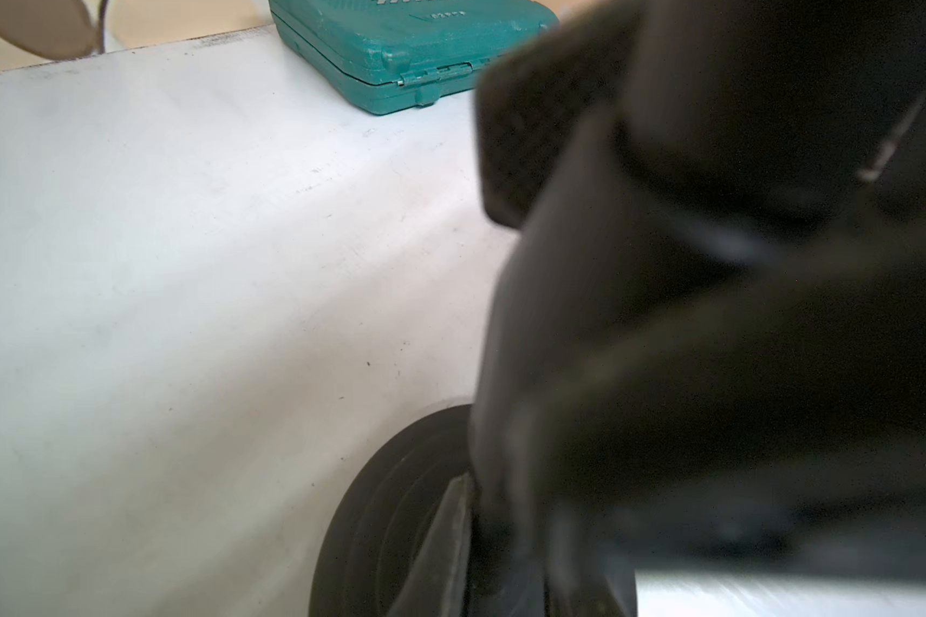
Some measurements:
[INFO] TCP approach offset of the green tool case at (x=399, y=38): 11.1 inches
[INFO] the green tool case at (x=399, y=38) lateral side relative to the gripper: Left
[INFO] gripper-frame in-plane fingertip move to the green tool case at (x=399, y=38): 3.4 inches left, 5.0 inches up
